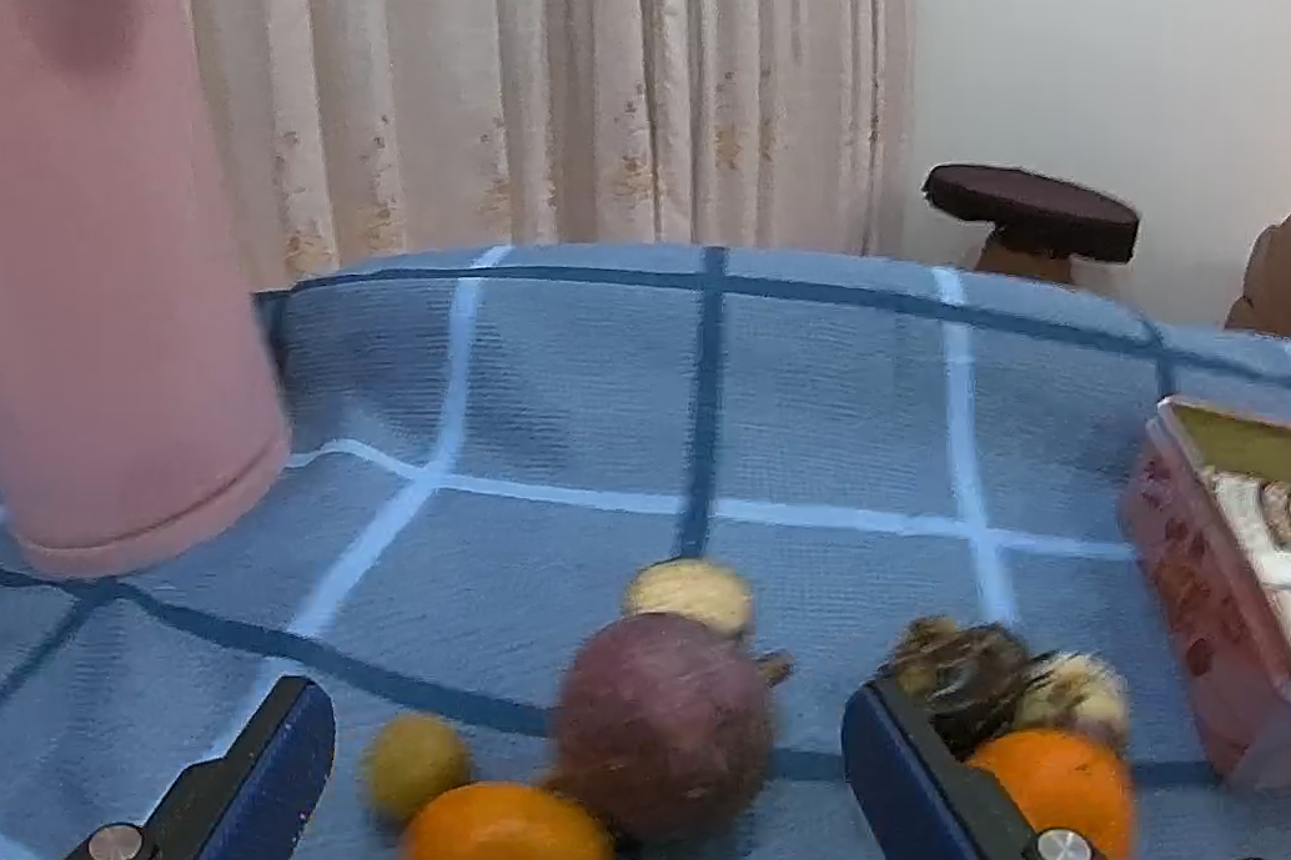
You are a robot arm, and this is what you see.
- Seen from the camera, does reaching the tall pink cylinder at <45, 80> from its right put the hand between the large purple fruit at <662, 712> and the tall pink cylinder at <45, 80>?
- yes
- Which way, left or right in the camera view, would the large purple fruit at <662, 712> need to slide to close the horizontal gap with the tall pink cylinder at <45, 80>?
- left
